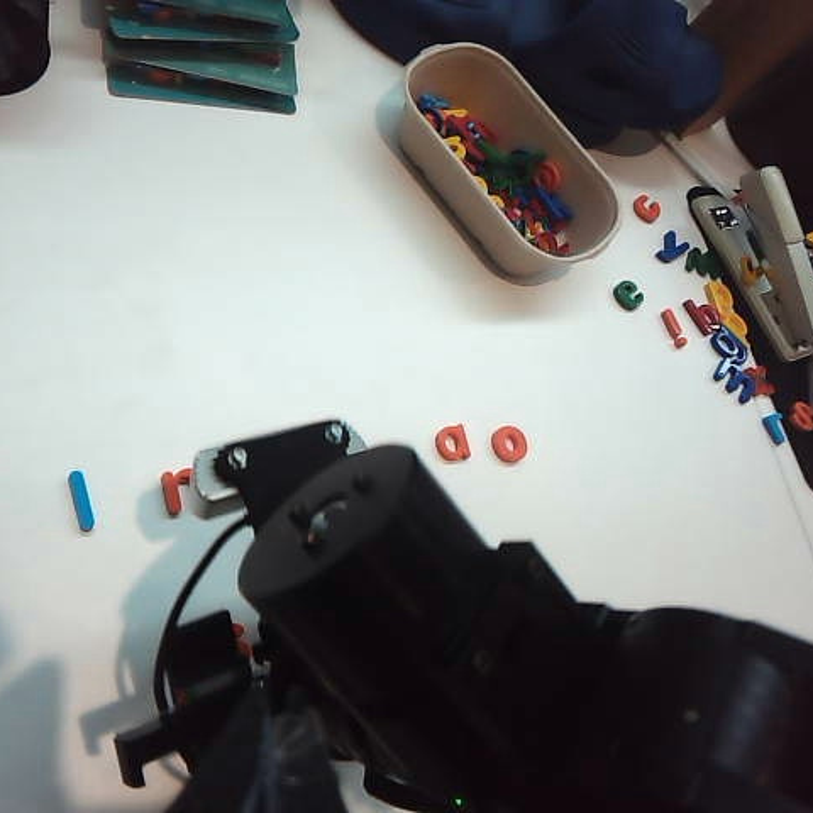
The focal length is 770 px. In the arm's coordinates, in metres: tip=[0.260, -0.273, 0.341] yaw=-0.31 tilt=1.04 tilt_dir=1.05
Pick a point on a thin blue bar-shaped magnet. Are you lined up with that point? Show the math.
Thin blue bar-shaped magnet: at (85, 515)
Spot straight below the gripper: (96, 791)
Gap right in the image ≈ -0.029 m
Gap up in the image ≈ 0.125 m
Image right, in the arm's axes = (cos(yaw), sin(yaw)) = (cos(-0.31), sin(-0.31)) = (0.952, -0.305)
Image up, in the arm's axes = (-sin(yaw), cos(yaw)) = (0.305, 0.952)
Move = gap right × image right + gap up × image up = -0.029 × (0.952, -0.305) + 0.125 × (0.305, 0.952) = (0.011, 0.128) m
Goal = tip + move = (0.260, -0.273) + (0.011, 0.128) = (0.271, -0.145) m
Length of the move = √(0.011² + 0.128²) = 0.128 m
Lined up (within 0.02 m)? 0.128 ≥ 0.02, so no
